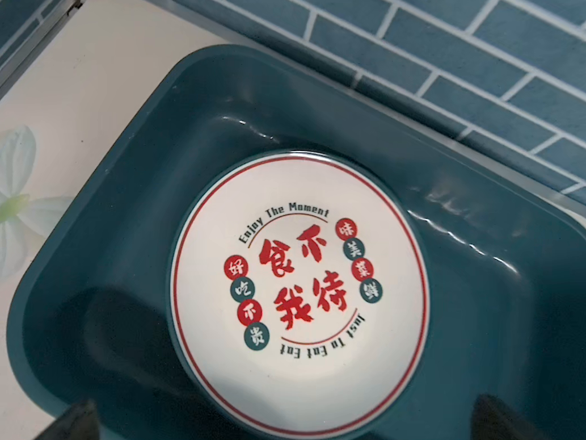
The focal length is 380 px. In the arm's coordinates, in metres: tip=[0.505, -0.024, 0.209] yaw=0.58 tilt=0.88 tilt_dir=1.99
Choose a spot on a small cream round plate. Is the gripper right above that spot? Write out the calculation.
Small cream round plate: pixel (299, 295)
Where the gripper would land: (228, 386)
Offset right in the picture: about 0.051 m
Offset up in the picture: about 0.056 m
Picture right, in the arm's axes = (cos(yaw), sin(yaw)) = (cos(0.58), sin(0.58)) = (0.836, 0.548)
Picture up, in the arm's axes = (-sin(yaw), cos(yaw)) = (-0.548, 0.836)
Move = offset right * picture right + offset up * picture up = 0.051 * (0.836, 0.548) + 0.056 * (-0.548, 0.836) = (0.012, 0.075) m
Target = tip + move = (0.505, -0.024) + (0.012, 0.075) = (0.517, 0.051) m
Length of the move = sqrt(0.012^2 + 0.075^2) = 0.076 m
Lined up (within 0.02 m)? 0.076 >= 0.02, so no
